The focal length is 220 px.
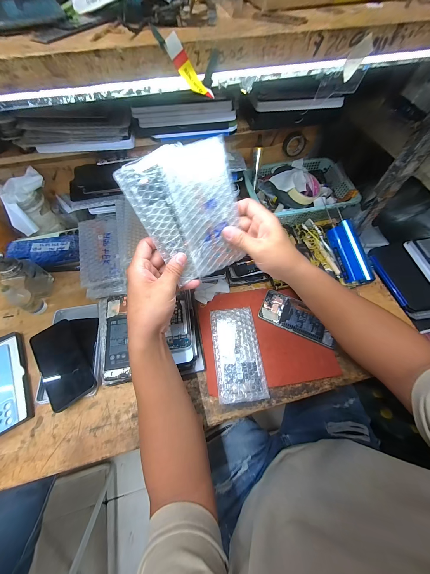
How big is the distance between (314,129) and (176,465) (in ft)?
2.42

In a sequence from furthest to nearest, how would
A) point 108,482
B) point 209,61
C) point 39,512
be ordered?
1. point 108,482
2. point 39,512
3. point 209,61

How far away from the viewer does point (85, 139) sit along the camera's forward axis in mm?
384

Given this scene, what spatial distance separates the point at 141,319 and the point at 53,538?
3.255 feet

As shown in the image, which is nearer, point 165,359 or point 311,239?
point 165,359

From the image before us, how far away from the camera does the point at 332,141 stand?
0.69 metres

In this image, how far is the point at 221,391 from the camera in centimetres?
37.9

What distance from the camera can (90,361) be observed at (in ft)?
1.32

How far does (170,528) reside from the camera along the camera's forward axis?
252 millimetres

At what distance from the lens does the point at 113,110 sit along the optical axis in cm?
35.9

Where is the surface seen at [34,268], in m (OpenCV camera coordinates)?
(-0.376, -0.038, 0.451)

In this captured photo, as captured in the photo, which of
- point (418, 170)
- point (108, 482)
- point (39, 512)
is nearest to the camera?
point (418, 170)

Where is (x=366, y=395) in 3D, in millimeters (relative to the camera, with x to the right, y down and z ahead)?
(555, 399, 792)

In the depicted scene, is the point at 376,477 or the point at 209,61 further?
the point at 376,477

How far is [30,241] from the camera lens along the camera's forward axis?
1.610ft

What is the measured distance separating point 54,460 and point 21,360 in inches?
7.40

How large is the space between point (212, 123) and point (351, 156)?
539mm

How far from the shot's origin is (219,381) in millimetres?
388

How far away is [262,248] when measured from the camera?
0.971 feet

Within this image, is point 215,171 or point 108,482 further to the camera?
point 108,482

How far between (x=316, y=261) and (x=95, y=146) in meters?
0.51

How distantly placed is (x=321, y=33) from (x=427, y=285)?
21.44 inches

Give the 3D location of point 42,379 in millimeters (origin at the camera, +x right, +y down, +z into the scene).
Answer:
(-307, 163, 383)
